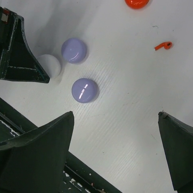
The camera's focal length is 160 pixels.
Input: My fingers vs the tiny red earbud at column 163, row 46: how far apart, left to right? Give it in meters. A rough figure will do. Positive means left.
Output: -0.09
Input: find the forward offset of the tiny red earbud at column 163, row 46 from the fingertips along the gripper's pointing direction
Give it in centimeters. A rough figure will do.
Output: 18
